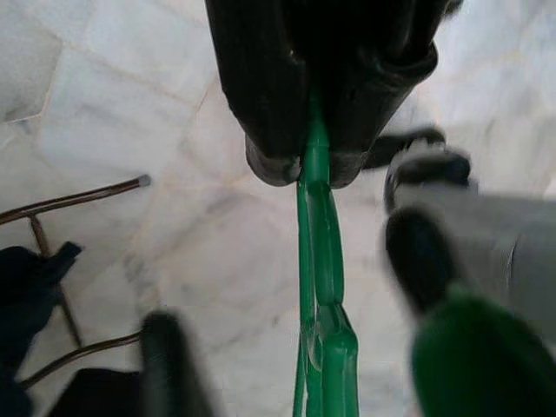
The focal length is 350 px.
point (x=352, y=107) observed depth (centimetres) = 6
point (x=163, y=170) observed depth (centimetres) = 75
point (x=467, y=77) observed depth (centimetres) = 65
